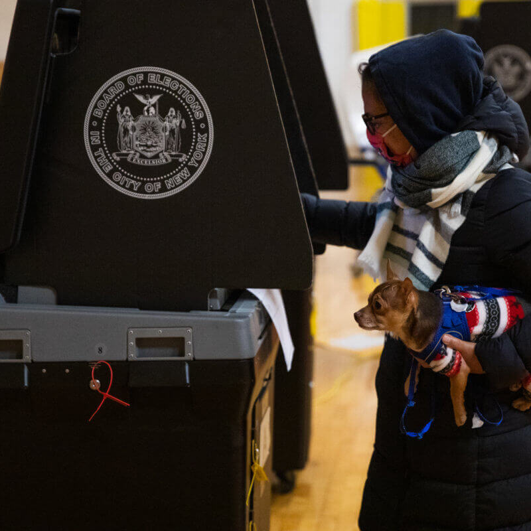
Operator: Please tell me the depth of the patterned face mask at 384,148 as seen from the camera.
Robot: roughly 2.33 metres
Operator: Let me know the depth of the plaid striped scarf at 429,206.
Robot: roughly 2.27 metres
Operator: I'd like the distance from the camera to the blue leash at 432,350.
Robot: roughly 2.21 metres
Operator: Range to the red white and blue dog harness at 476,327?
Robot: roughly 2.24 metres
